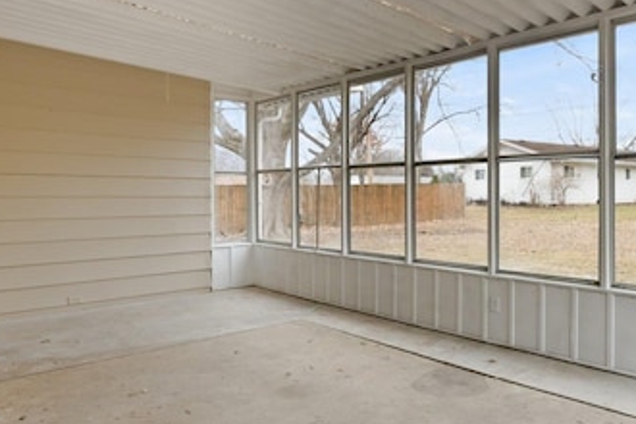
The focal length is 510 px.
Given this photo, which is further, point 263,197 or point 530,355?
point 263,197

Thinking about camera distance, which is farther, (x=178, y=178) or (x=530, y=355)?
(x=178, y=178)

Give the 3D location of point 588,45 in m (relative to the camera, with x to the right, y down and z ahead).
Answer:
(2.38, -1.47, 4.10)

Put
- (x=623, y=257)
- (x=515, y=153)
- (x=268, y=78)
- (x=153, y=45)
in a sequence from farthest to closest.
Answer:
(x=268, y=78)
(x=153, y=45)
(x=515, y=153)
(x=623, y=257)

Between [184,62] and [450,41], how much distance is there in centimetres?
341

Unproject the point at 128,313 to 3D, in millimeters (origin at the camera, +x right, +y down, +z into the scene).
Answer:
(-2211, 1213, 6733)

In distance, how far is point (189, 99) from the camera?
24.9ft

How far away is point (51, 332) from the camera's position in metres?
5.96

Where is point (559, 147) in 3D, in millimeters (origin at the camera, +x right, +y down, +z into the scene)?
(2220, -594, 4343)

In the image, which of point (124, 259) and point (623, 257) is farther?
point (124, 259)

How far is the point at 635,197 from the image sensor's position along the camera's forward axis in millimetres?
3811

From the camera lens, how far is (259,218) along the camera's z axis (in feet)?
27.7

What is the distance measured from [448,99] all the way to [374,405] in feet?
10.9

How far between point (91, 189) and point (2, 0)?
2600mm

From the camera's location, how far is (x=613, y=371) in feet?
12.6

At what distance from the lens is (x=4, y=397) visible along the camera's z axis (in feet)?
13.7

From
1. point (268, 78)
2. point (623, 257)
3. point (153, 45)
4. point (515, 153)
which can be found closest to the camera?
point (623, 257)

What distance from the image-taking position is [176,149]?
24.8ft

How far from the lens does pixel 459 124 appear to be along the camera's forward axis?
526 centimetres

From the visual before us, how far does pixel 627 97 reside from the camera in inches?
151

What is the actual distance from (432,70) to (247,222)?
414 cm

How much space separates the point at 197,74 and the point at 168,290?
119 inches

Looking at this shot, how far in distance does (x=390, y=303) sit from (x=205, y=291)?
10.3ft
